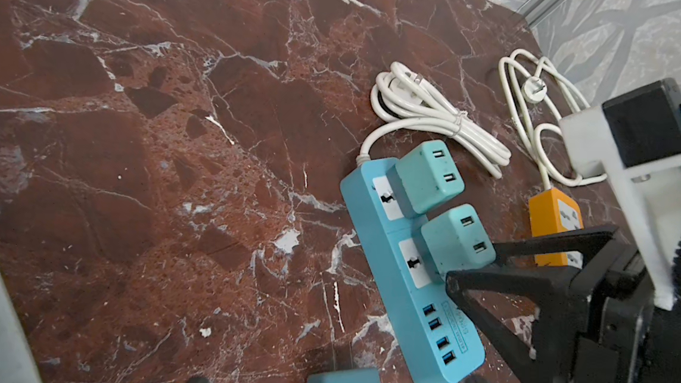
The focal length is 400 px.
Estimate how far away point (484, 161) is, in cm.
44.0
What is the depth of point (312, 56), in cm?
38.5
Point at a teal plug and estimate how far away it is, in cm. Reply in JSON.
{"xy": [456, 238], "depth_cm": 26.9}
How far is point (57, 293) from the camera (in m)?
0.203
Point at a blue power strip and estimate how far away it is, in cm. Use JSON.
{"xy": [440, 342], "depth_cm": 28.3}
